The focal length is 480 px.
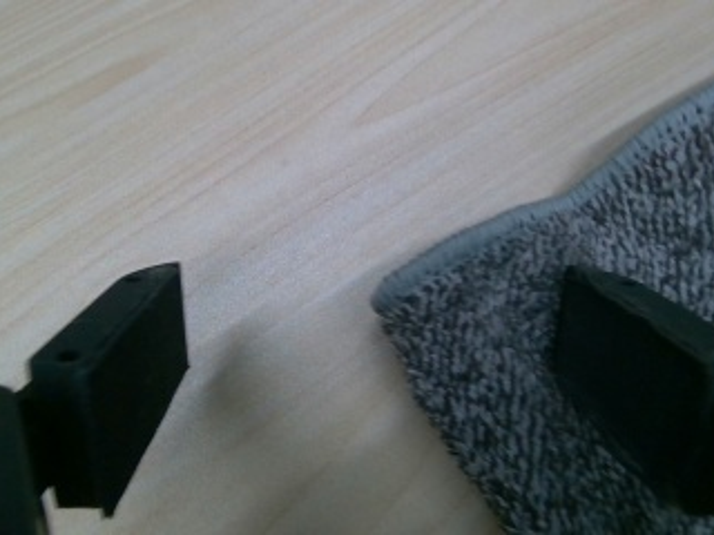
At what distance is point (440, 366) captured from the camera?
90mm

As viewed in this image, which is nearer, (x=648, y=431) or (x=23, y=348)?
(x=648, y=431)

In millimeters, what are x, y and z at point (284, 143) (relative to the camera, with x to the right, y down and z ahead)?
(-19, -33, 128)

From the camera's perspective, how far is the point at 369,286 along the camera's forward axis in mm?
115

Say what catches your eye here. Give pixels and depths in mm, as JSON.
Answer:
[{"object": "towel", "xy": [659, 210], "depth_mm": 101}]

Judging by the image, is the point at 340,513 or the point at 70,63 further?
the point at 70,63

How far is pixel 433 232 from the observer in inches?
4.70

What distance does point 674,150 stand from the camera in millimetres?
104

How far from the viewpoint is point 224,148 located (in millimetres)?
128

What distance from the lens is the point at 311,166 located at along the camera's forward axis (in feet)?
0.413

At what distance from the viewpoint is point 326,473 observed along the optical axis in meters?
0.103

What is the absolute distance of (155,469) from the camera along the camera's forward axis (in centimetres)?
10.4

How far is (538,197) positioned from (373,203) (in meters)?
0.041

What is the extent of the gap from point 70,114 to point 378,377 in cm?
11.3

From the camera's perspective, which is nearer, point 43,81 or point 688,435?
point 688,435

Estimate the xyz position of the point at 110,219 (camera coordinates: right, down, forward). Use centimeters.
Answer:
(-6.5, -1.3, 12.2)

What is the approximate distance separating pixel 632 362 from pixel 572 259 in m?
0.027

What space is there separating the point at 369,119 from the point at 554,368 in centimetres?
7.7
